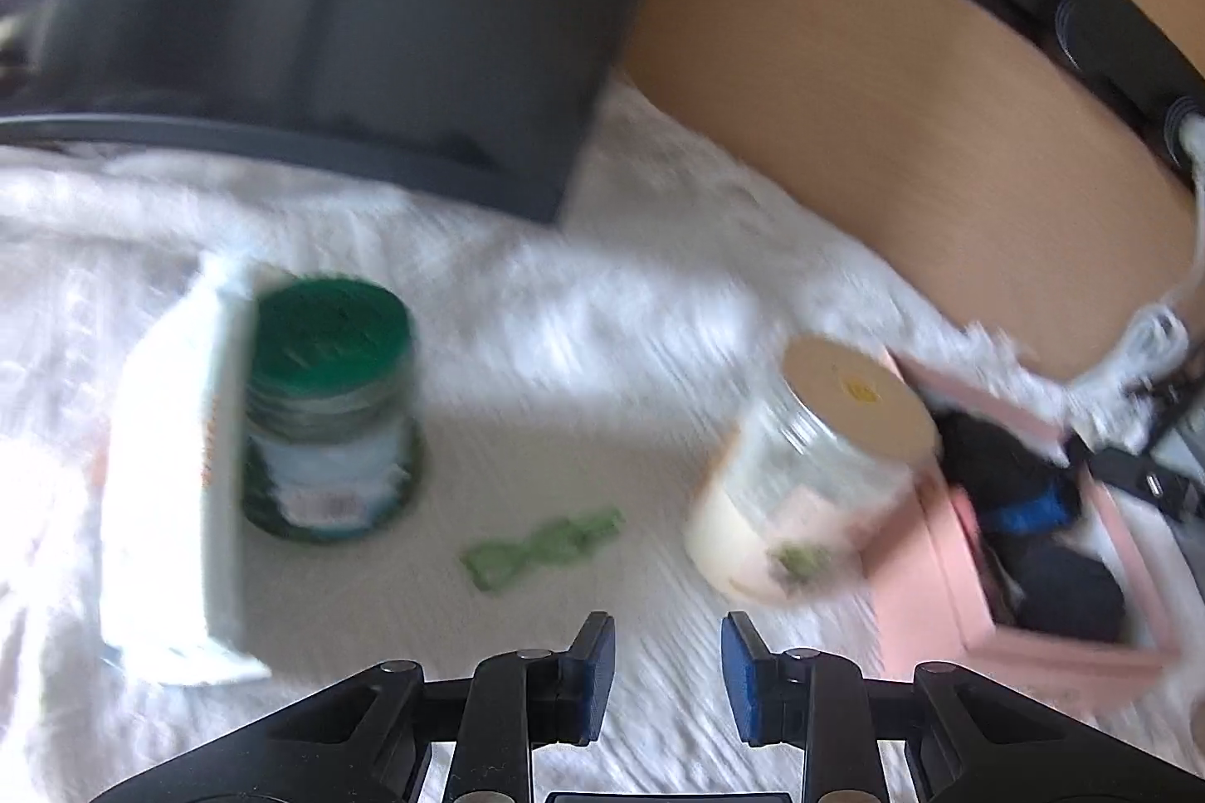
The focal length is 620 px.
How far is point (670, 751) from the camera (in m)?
0.220
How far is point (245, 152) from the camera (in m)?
0.232
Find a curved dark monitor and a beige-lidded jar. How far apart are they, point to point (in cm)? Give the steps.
Curved dark monitor: pixel (445, 61), depth ~ 21.8 cm
Beige-lidded jar: pixel (831, 443), depth ~ 21.4 cm
Gap across the image ~ 23.4 cm
Depth gap = 21.8 - 21.4 = 0.4 cm
Total distance = sqrt(gap across the image**2 + depth gap**2) = sqrt(23.4**2 + 0.4**2) = 23.4 cm
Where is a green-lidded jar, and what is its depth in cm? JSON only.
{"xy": [334, 435], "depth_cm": 17.9}
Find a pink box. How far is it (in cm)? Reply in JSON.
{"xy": [929, 601], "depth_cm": 26.0}
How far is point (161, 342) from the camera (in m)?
0.148
